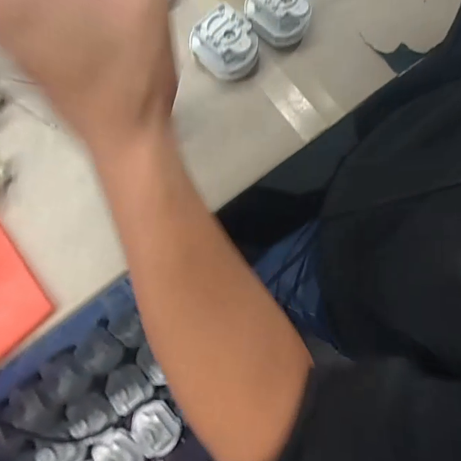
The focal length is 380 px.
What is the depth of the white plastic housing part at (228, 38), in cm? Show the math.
Opposite edges: (203, 18), (251, 75)
Actual span ≈ 7.6 cm
Span in the image = √((251 − 203)² + (75 − 18)²) = 75 px
Depth = focal length × actual span / span in the image = 380 × 7.6 / 75 = 38.5 cm
